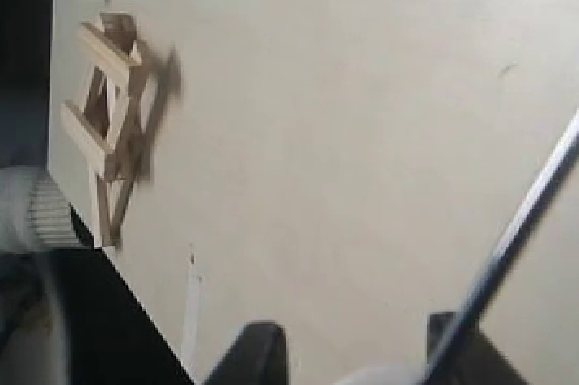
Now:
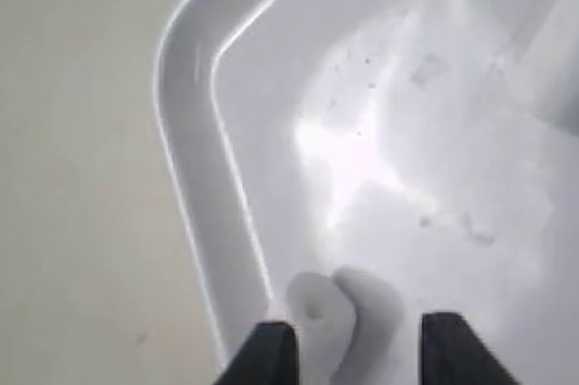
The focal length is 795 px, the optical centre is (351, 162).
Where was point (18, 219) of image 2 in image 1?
out of view
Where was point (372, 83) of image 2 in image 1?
out of view
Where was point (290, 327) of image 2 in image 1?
on the gripper
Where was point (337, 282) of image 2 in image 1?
out of view
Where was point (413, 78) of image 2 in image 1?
out of view
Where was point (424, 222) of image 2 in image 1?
out of view
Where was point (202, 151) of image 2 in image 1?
out of view
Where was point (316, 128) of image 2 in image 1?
out of view
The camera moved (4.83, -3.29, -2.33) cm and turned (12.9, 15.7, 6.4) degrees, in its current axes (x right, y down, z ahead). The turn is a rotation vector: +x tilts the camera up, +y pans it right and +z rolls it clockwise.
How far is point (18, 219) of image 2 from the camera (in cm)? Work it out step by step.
Same point in image 1: out of view, so can't triangulate
Depth ≈ 32.6 cm
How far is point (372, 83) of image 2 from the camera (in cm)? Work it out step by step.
Same point in image 1: out of view, so can't triangulate
Depth ≈ 19.8 cm
